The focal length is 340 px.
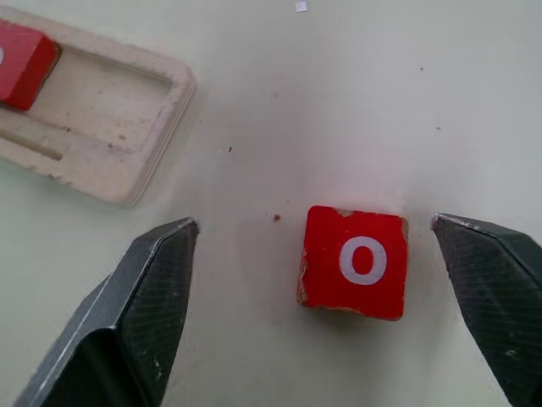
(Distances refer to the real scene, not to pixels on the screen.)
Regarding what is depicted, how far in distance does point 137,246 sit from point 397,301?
2.76 inches

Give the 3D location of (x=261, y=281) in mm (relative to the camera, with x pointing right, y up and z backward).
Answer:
(-2, -25, -107)

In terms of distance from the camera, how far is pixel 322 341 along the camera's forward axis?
10.2 centimetres

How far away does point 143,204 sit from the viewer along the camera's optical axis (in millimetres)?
115

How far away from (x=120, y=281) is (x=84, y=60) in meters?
0.104

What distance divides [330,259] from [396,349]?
0.115 ft

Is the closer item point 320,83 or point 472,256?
point 472,256

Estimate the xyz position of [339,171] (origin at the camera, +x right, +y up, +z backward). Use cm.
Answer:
(2.5, 1.1, -11.8)

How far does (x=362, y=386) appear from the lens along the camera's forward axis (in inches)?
3.84

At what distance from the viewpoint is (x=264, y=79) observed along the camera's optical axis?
12.8cm

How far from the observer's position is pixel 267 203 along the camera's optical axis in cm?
11.5

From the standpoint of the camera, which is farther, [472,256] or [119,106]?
[119,106]

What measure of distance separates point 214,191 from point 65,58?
3.21 inches

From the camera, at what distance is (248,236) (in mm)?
112

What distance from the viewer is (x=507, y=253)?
7.1 centimetres

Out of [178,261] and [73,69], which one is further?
[73,69]

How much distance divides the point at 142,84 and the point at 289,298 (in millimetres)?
94

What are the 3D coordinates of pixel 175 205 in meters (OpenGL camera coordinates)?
(-0.031, -0.001, -0.115)

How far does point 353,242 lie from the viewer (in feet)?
0.319

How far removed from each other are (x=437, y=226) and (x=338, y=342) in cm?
4.5

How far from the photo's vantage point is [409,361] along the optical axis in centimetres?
9.9
